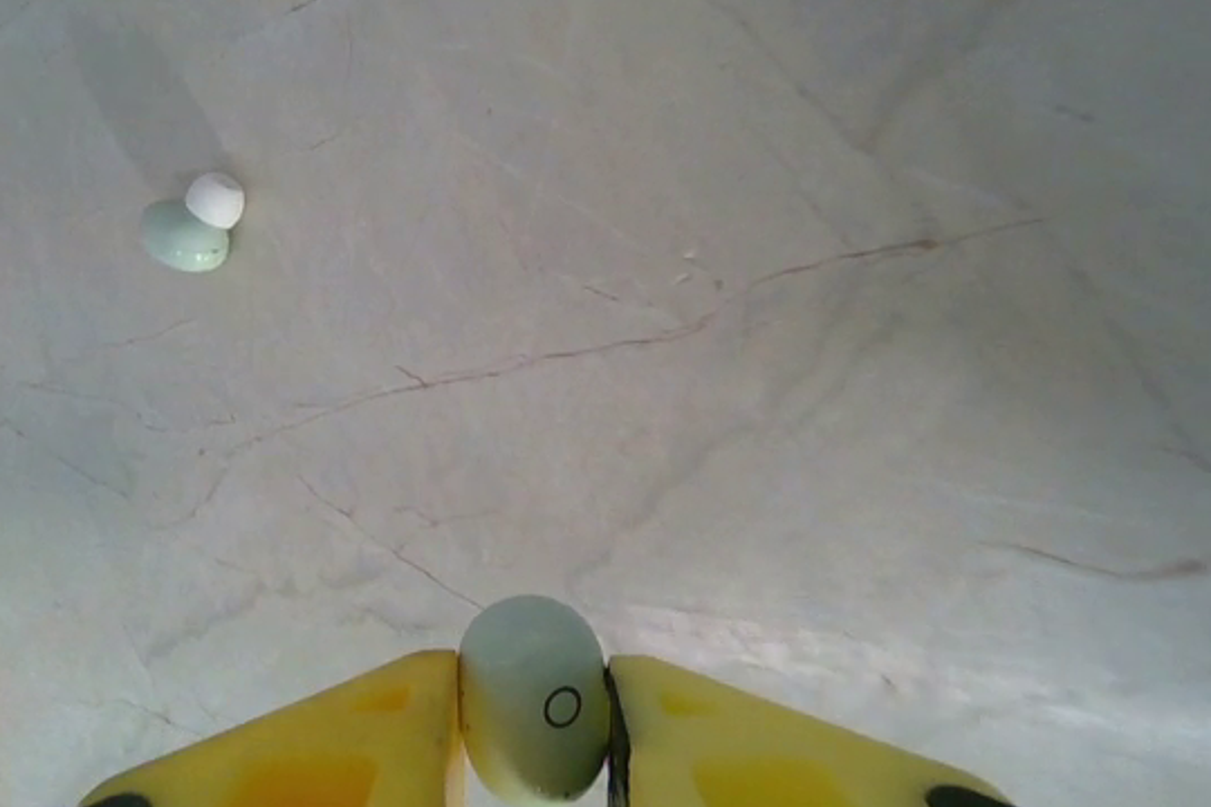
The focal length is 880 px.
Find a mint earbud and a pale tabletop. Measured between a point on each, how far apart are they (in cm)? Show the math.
Mint earbud: pixel (537, 702), depth: about 8.3 cm
Pale tabletop: pixel (824, 164), depth: about 13.0 cm
Gap across the image: about 7.5 cm
Depth gap = 13.0 - 8.3 = 4.7 cm
Distance = sqrt(gap across the image^2 + depth gap^2) = sqrt(7.5^2 + 4.7^2) = 8.9 cm
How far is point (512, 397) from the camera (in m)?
0.167
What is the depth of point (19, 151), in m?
0.239
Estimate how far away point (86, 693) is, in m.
0.275
